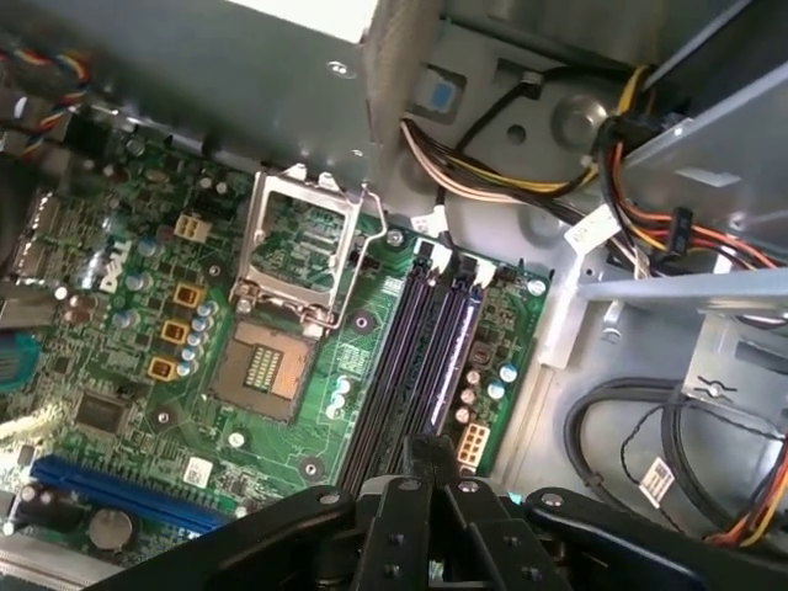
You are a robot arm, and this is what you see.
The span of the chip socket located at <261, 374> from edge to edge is 41 millimeters.
